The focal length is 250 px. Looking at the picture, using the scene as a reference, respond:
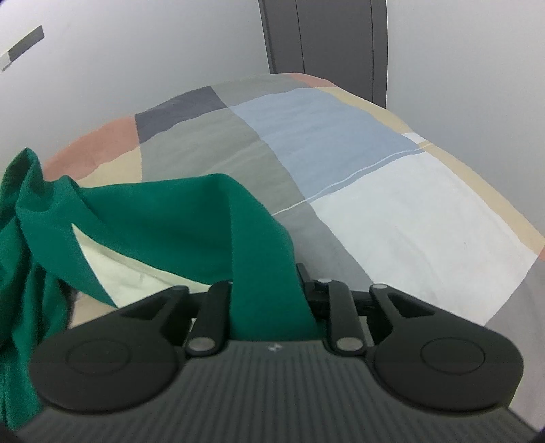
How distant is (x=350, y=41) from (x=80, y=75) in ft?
4.422

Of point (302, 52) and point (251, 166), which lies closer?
point (251, 166)

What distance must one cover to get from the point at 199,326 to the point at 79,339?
0.118ft

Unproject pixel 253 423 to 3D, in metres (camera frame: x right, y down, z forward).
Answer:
(-0.004, 0.038, 0.033)

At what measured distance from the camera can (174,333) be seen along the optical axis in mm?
66

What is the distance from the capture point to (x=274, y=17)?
3.585ft

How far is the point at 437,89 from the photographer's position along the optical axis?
0.576 m

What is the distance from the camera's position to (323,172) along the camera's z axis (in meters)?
0.221

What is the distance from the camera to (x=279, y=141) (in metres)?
0.260

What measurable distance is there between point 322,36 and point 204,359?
1.201 metres

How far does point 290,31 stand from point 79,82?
1.173 metres

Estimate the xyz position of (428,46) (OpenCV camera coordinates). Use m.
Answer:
(0.459, -0.493, 0.522)

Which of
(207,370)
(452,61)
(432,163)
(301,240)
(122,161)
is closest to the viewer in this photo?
(207,370)

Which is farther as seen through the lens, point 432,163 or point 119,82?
point 119,82

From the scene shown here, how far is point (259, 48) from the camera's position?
129.6cm

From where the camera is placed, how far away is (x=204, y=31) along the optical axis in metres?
1.097

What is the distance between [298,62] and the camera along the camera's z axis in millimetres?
1163
